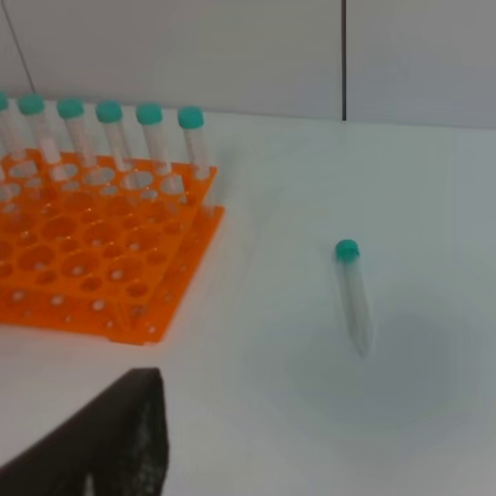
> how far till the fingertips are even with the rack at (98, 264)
34.4 centimeters
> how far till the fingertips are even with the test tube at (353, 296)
35.9 centimeters
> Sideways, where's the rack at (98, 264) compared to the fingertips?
Left 16.9 centimeters
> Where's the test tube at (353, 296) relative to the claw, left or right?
Right
